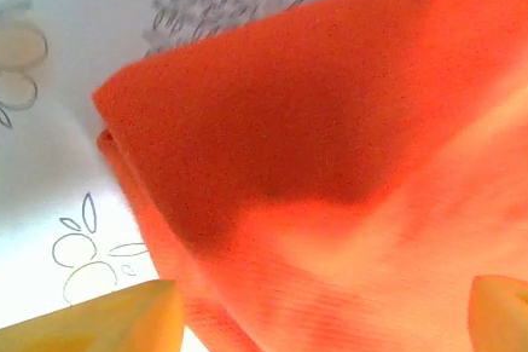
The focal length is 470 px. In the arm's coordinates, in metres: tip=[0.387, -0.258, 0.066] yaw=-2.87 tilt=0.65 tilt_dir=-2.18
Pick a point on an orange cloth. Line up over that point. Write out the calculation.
Orange cloth: pixel (384, 143)
Going straight down, the gripper lands at: (239, 237)
Offset right in the image ≈ 0.022 m
Offset up in the image ≈ 0.029 m
Image right, in the arm's axes = (cos(yaw), sin(yaw)) = (cos(-2.87), sin(-2.87)) = (-0.963, -0.268)
Image up, in the arm's axes = (-sin(yaw), cos(yaw)) = (0.268, -0.963)
Move = offset right · image right + offset up · image up = 0.022 · (-0.963, -0.268) + 0.029 · (0.268, -0.963) = (-0.013, -0.034) m
Target = tip + move = (0.387, -0.258) + (-0.013, -0.034) = (0.374, -0.292) m
Length of the move = √((-0.013)² + (-0.034)²) = 0.036 m
Lined up before the move (within 0.02 m)? 0.036 ≥ 0.02, so no
